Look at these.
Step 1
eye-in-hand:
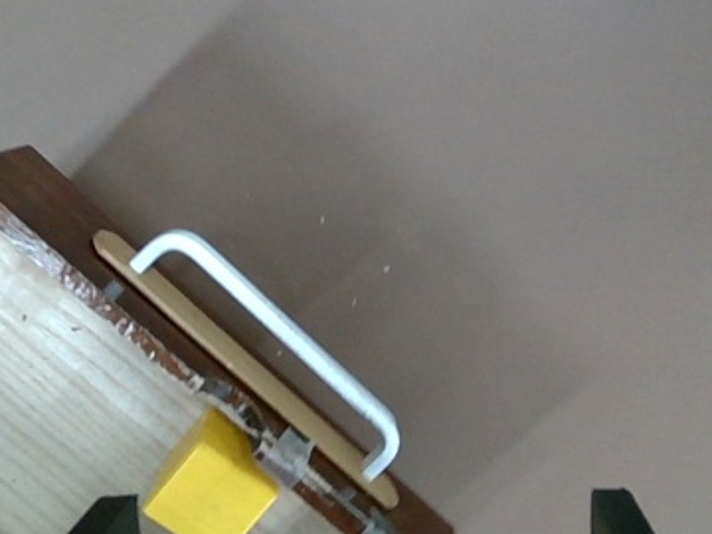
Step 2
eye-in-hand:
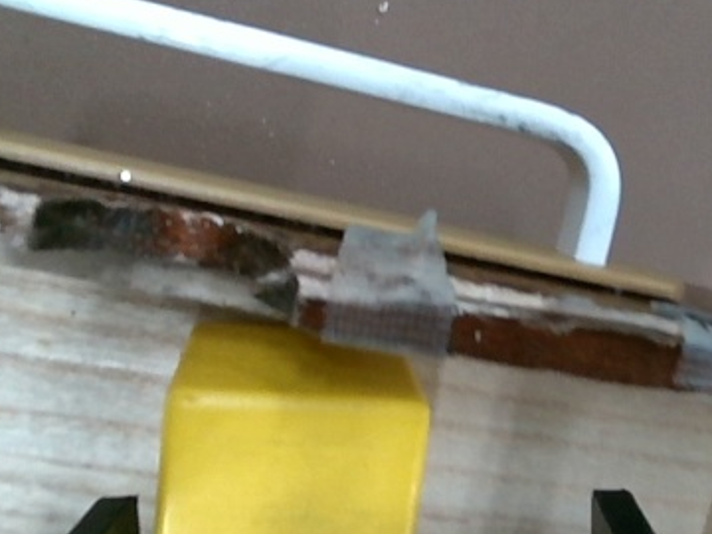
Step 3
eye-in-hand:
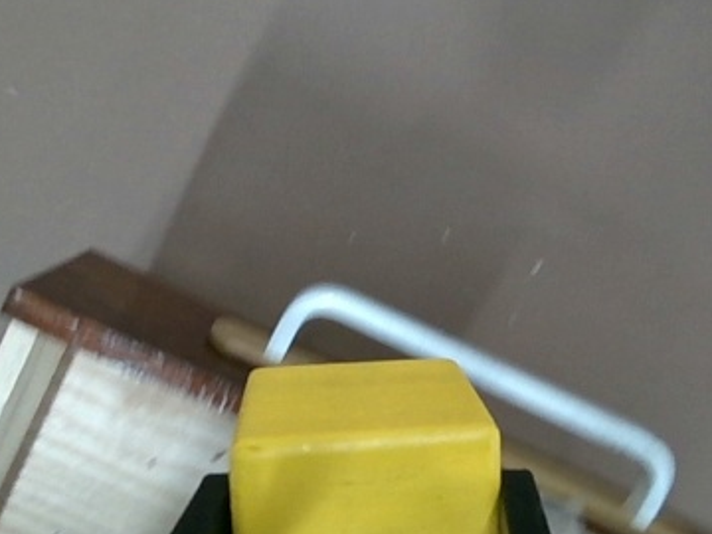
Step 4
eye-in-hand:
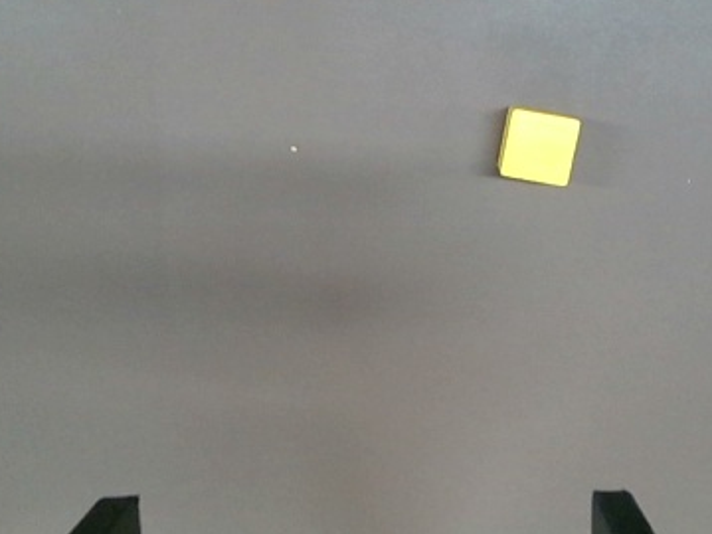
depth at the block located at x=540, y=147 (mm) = 535
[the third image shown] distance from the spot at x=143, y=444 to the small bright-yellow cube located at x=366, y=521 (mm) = 203
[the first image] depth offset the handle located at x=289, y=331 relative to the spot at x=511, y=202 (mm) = -120
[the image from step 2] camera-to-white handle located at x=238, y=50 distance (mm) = 149
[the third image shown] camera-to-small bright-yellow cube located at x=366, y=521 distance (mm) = 141
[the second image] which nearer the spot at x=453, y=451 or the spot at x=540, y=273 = spot at x=540, y=273
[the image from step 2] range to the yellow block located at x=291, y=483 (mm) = 145
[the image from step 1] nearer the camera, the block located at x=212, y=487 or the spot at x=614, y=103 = block located at x=212, y=487
